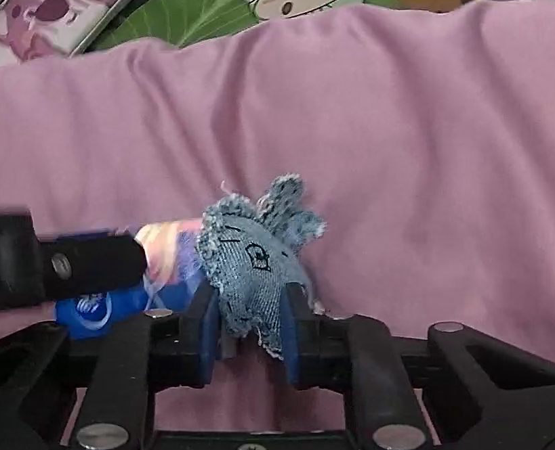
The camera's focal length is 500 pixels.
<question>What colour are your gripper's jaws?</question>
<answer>Black</answer>
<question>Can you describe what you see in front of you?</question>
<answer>A small blue denim toy with a stitched face is between my black gripper jaws, above a pinkish-purple cloth with soft folds. Behind the toy is a blue item with a colourful printed picture, partly hidden by the gripper. Along the top edge there is a strip of patterned material with green leaf-like shapes.</answer>
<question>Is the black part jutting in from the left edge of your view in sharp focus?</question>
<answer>No, it's blurry</answer>
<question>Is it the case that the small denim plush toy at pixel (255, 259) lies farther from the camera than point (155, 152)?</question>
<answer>No</answer>
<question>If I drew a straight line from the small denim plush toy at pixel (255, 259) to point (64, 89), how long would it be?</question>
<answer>Around 178 mm</answer>
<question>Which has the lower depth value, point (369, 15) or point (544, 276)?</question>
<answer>Point (544, 276)</answer>
